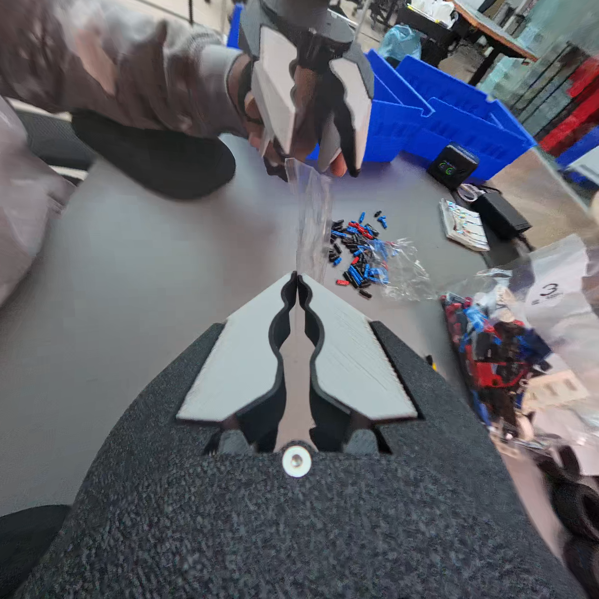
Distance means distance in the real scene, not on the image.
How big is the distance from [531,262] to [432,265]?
125 mm

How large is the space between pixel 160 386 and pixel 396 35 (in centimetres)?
274.3

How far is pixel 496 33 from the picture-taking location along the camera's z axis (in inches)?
85.87

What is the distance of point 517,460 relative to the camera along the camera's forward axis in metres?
0.26

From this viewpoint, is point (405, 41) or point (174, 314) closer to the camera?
point (174, 314)

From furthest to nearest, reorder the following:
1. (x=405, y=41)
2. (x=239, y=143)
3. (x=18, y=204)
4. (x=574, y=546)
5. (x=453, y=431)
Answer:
1. (x=405, y=41)
2. (x=239, y=143)
3. (x=574, y=546)
4. (x=18, y=204)
5. (x=453, y=431)

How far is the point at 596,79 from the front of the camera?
10.747 ft

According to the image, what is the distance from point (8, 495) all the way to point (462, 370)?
0.39 metres

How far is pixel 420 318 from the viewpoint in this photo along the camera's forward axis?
0.32m

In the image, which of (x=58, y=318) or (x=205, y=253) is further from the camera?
(x=205, y=253)

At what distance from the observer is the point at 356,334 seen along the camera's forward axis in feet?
0.30

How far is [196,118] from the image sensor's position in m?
0.28

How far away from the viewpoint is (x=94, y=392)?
0.601 ft

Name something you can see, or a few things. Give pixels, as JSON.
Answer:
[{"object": "clear glossy plastic strip", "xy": [311, 226]}]

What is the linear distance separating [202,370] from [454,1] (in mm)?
3926

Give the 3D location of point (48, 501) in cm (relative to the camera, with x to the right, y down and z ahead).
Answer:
(-15.1, 12.2, 15.1)

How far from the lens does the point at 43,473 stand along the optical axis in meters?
0.16

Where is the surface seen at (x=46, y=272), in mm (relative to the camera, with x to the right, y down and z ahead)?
(-214, -23, 212)
